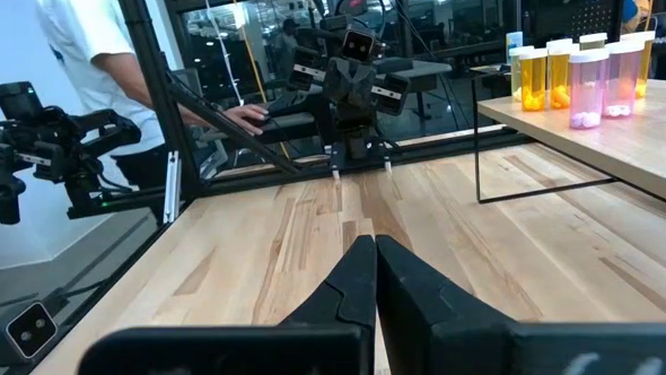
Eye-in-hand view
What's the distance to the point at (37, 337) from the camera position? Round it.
38 cm.
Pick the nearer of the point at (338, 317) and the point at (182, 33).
I'd say the point at (338, 317).
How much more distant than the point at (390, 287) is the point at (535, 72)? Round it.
About 29 cm.
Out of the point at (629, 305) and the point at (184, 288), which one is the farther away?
The point at (184, 288) is more distant.
